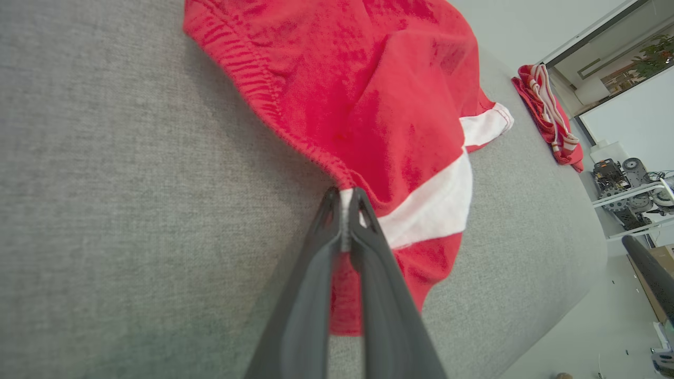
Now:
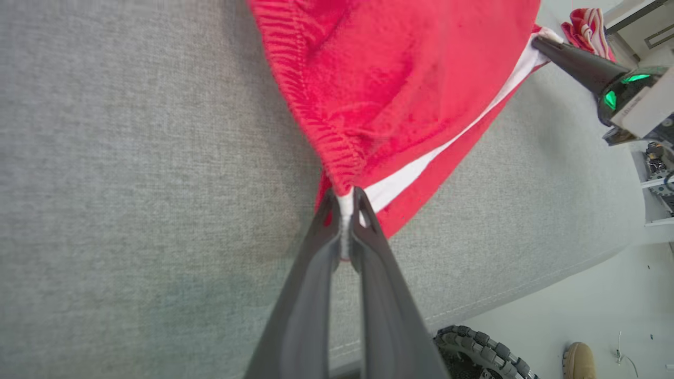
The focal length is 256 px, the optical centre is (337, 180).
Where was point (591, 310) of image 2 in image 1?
[569, 335]
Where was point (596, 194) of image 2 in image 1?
[565, 247]
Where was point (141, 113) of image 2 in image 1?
[60, 299]
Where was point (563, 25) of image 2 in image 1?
[513, 80]
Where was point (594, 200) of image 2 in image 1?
[563, 254]
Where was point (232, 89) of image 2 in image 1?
[179, 240]
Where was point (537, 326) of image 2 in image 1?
[522, 362]
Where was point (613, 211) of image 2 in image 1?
[581, 259]
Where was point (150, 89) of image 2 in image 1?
[73, 264]
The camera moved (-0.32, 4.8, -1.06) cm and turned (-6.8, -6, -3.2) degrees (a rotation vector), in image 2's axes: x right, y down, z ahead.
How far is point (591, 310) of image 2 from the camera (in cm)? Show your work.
Match in image 1: (569, 335)
Lens distortion: too large to triangulate
Depth by eye ≈ 88.5 cm
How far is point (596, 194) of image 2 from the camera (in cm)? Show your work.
Match in image 1: (565, 247)
Lens distortion: too large to triangulate
Depth by eye ≈ 29.7 cm
